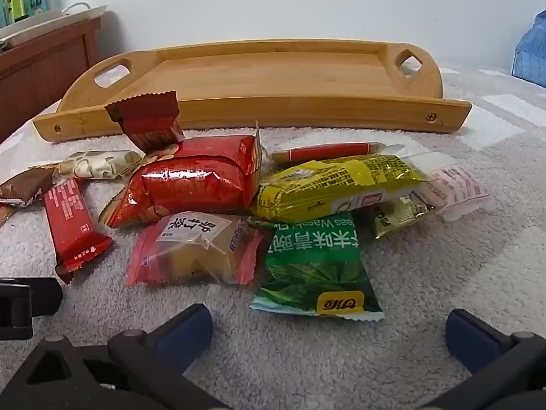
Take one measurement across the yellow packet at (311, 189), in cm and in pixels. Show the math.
True span ≈ 7.4 cm
Edges: (254, 203), (410, 166)
Span in pixels = √((410 − 254)² + (203 − 166)²) = 160 px
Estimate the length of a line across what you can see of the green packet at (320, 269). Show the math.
True span ≈ 4.1 cm
Edges: (317, 315), (325, 217)
Span in pixels = √((325 − 317)² + (315 − 217)²) = 98 px
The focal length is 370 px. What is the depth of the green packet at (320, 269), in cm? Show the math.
Depth = focal length × true span / span in pixels = 370 × 4.1 / 98 = 15.5 cm
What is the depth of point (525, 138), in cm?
28.7
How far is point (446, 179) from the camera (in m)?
0.19
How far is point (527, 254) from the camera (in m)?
0.18
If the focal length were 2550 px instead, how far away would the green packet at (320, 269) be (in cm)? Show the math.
Depth = focal length × true span / span in pixels = 2550 × 4.1 / 98 = 106.7 cm
